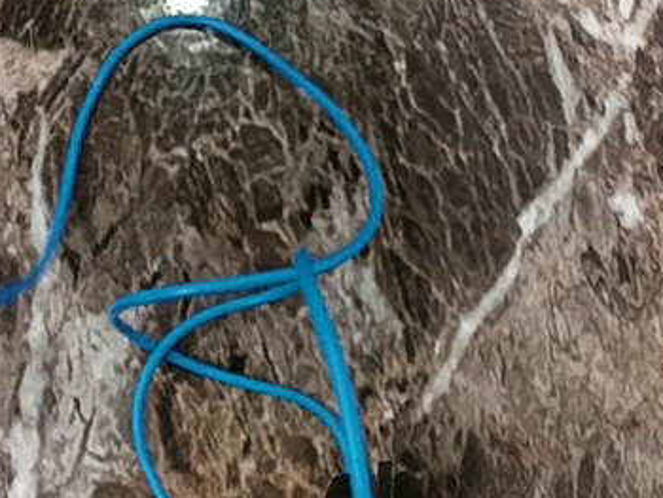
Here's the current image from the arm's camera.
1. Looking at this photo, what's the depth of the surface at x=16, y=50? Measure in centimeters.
About 10.9cm.
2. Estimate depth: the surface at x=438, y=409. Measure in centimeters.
About 11.9cm.
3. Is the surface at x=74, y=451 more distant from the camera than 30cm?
No.
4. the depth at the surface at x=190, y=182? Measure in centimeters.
About 11.4cm.
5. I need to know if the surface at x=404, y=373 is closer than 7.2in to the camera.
Yes.
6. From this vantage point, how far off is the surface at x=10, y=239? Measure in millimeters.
About 107mm.
